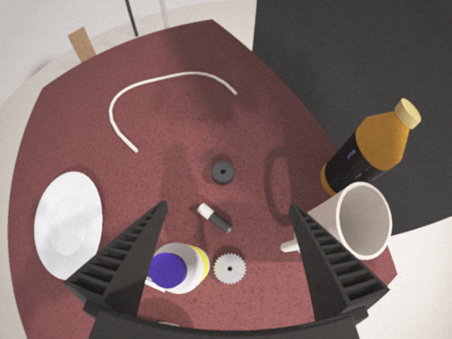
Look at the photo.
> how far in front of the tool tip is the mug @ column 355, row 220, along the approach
4.3 centimeters.
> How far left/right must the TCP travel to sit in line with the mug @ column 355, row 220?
Right 16.3 centimeters.
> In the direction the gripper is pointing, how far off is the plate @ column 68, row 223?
5.5 centimeters.
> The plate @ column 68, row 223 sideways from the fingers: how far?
Left 27.9 centimeters.
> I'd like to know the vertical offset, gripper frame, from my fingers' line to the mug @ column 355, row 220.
Down 6.2 centimeters.
